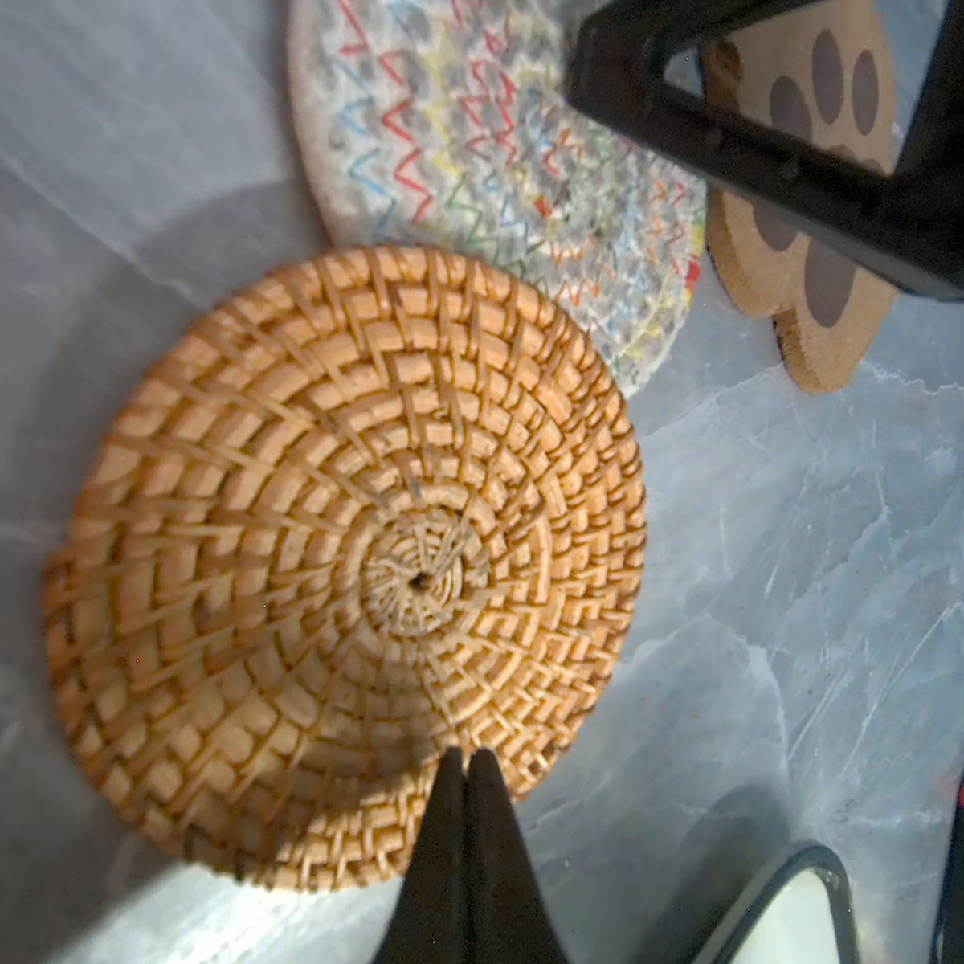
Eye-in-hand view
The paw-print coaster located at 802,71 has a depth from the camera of 0.159 metres.
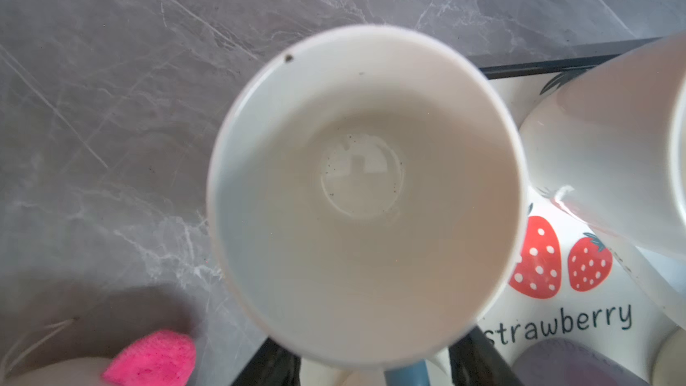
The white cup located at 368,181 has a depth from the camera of 0.169 metres.
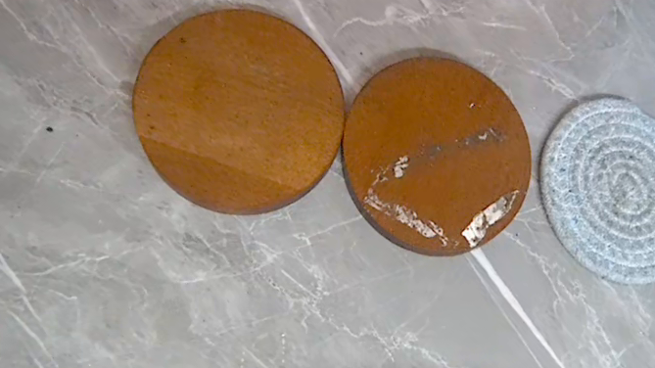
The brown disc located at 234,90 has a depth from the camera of 0.353 metres.
